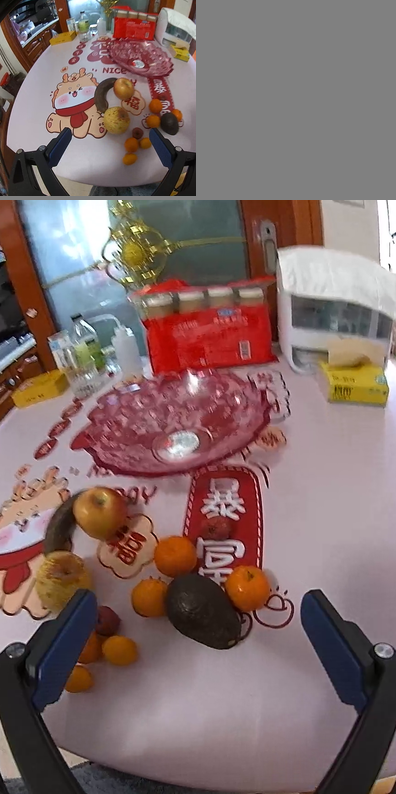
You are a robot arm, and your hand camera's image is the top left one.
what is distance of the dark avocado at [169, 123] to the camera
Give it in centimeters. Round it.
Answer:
Approximately 21 centimeters.
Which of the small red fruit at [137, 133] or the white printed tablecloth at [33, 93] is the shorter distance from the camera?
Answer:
The small red fruit.
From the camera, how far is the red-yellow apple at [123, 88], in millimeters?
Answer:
Approximately 253 millimeters.
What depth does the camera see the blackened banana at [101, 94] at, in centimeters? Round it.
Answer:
Approximately 28 centimeters.
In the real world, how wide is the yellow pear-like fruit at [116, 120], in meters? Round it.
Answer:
Approximately 0.06 meters.
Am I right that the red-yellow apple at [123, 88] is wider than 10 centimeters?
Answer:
No.
